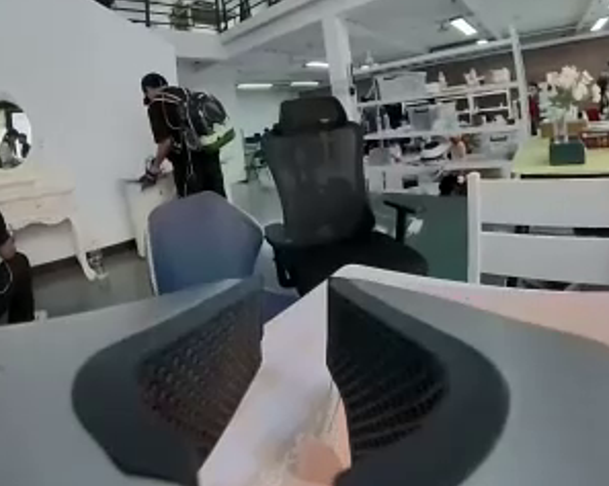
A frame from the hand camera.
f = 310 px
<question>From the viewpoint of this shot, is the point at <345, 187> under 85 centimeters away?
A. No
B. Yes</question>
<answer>A. No</answer>
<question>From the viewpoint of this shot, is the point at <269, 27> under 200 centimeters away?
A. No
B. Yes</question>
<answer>A. No</answer>
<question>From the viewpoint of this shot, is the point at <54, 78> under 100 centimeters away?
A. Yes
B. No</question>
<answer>B. No</answer>
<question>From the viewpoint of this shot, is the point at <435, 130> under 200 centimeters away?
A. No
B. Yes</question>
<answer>A. No</answer>
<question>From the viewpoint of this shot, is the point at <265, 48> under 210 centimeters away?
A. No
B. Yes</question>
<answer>A. No</answer>
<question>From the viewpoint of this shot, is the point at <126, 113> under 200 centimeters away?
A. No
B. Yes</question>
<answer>A. No</answer>
